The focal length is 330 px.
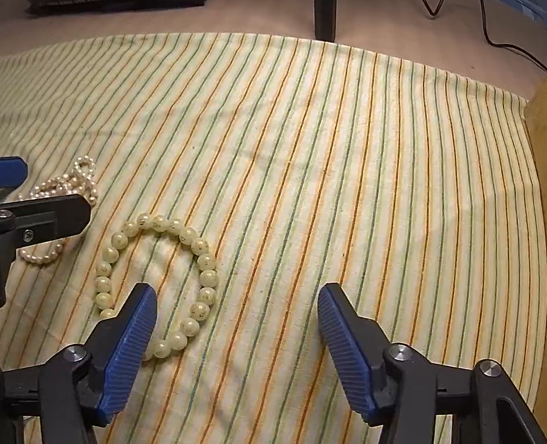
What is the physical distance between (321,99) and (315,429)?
0.17 metres

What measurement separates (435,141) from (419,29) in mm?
144

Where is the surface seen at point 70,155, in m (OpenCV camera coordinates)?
(-0.117, -0.038, 0.160)

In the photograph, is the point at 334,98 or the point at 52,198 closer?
the point at 52,198

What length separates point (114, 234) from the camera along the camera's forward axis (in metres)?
0.14

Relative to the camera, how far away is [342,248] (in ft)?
0.47

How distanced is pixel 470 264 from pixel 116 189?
18.3cm

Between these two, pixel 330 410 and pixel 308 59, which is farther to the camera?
pixel 308 59

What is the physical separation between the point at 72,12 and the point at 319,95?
0.915 feet

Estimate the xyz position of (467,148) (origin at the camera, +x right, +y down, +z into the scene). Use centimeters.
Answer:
(12.1, -4.3, 17.2)

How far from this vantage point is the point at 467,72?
0.695ft

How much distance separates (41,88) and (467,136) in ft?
1.00

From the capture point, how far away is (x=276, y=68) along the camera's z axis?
0.19 m

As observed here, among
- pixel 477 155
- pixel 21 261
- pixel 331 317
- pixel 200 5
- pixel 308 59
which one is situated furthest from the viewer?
pixel 200 5

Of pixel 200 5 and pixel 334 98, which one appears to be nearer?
pixel 334 98

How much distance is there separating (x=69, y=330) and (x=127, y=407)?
44mm

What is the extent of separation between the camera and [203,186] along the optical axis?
0.15 meters

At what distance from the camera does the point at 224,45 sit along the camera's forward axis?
7.88 inches

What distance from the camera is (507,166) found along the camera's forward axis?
6.63 inches

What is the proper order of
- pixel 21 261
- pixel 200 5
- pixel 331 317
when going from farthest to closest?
pixel 200 5 → pixel 21 261 → pixel 331 317

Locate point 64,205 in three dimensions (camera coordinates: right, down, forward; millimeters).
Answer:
(-87, -6, 117)

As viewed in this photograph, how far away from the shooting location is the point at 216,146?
0.542ft

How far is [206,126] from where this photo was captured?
0.17 meters
